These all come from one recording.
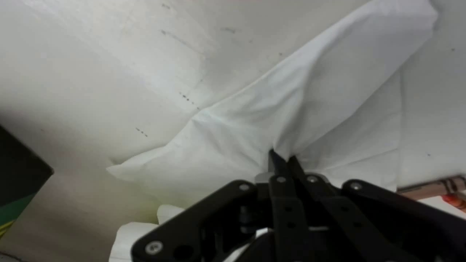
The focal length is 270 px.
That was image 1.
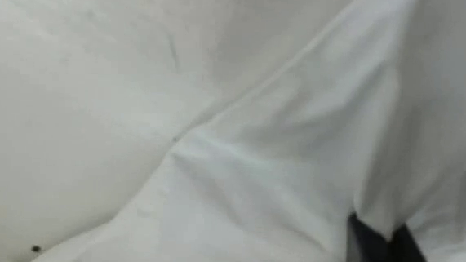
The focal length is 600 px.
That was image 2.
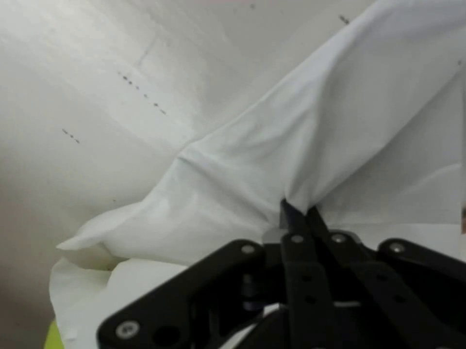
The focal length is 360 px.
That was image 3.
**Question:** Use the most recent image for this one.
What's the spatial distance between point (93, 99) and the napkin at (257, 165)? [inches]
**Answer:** 2.9

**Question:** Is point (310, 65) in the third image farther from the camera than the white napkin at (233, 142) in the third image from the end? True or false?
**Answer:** False.

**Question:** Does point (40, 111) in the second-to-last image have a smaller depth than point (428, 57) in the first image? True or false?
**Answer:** False.

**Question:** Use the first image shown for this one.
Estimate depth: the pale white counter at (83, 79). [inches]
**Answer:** 5.7

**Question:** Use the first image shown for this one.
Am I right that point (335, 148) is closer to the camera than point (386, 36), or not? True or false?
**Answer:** False.

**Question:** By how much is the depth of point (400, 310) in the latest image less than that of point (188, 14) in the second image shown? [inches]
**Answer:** 2.5

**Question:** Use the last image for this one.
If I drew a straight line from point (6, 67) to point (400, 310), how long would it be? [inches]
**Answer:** 6.4

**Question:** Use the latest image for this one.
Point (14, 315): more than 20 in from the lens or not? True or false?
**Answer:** False.

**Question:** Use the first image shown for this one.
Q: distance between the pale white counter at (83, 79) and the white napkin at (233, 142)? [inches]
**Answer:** 3.6

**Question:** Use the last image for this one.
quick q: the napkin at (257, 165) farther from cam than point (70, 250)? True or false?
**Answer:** False.

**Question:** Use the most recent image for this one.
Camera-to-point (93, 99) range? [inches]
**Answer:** 5.9

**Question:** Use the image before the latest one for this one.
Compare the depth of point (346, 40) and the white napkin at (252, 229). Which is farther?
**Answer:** white napkin at (252, 229)

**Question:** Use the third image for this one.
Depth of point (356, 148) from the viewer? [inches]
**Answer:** 5.9

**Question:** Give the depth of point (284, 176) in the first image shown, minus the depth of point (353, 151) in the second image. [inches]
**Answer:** -0.8

